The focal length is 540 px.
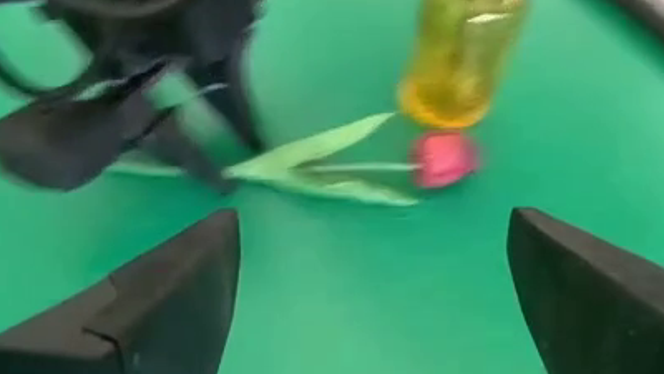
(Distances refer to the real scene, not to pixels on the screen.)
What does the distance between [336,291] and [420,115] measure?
0.476 ft

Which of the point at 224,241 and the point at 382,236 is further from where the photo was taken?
the point at 382,236

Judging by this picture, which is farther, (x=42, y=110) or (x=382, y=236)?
(x=382, y=236)

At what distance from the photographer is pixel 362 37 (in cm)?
43.3

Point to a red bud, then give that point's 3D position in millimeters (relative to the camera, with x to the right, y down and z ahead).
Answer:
(444, 158), at (69, -18, 333)

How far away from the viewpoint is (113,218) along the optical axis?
32.6 cm

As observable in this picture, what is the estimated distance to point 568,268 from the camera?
3.52 inches

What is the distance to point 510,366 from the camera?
289 mm

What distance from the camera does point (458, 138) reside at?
1.110ft

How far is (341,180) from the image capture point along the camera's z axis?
1.118ft

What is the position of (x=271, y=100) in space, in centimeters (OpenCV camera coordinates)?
(-4.4, -6.3, 38.8)

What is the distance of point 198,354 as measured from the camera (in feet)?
0.265

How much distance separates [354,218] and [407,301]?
0.197 ft

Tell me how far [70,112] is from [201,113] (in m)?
0.132

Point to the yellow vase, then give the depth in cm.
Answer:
[460,47], 32.6 cm

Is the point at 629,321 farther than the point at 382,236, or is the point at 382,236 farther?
the point at 382,236

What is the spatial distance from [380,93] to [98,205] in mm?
209

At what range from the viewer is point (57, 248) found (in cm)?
31.2

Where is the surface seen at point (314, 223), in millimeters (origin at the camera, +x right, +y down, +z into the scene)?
(-11, 22, 331)
